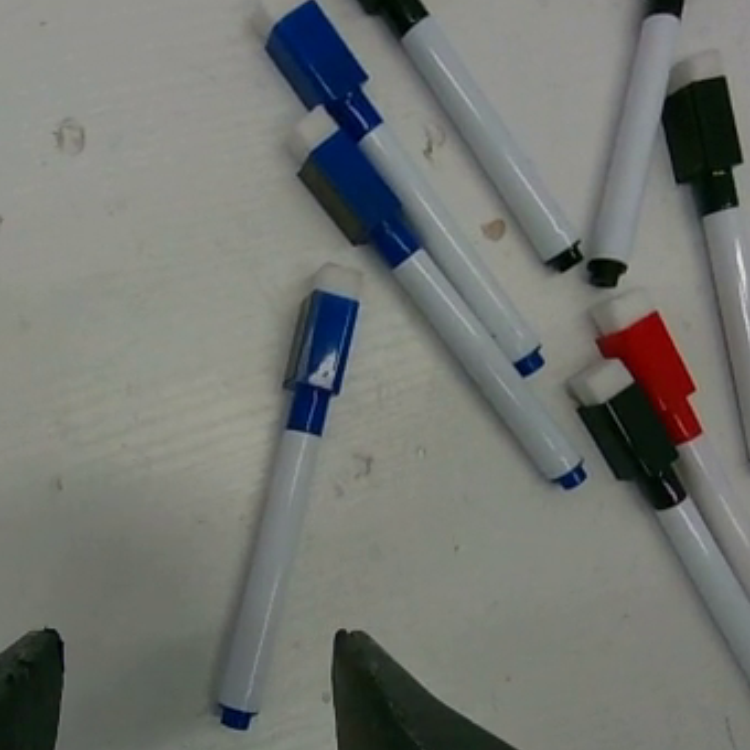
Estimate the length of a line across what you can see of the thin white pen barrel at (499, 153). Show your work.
True span: about 6.6 cm
Endpoints: (415, 25), (562, 250)
Span in pixels = sqrt((562 - 415)^2 + (250 - 25)^2) = 269 px
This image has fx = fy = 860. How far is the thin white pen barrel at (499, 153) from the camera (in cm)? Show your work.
Distance from the camera = focal length * true span / span in pixels = 860 * 6.6 / 269 = 21.1 cm
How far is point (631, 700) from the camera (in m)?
0.225
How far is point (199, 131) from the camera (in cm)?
20.6
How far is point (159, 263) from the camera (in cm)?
20.4
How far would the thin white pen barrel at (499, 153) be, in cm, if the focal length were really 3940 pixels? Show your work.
Distance from the camera = focal length * true span / span in pixels = 3940 * 6.6 / 269 = 96.7 cm
